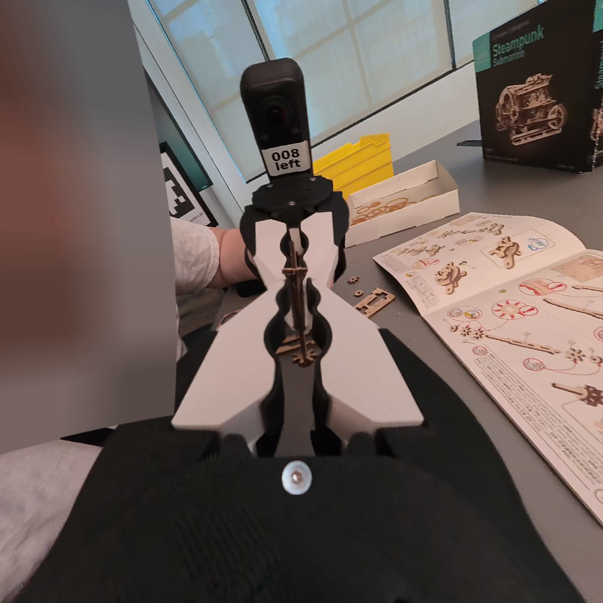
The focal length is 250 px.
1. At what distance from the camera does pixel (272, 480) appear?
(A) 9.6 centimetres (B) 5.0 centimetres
(B) 5.0 centimetres
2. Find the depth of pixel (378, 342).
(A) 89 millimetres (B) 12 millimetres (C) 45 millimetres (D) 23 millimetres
(A) 89 millimetres
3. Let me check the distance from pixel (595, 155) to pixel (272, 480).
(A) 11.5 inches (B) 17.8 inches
(B) 17.8 inches
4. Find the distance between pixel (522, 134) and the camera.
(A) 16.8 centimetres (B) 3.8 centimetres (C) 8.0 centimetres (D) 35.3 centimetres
(D) 35.3 centimetres
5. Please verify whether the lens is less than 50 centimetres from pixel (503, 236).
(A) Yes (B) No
(A) Yes
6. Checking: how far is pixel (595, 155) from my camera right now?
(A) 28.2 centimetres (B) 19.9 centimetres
(A) 28.2 centimetres
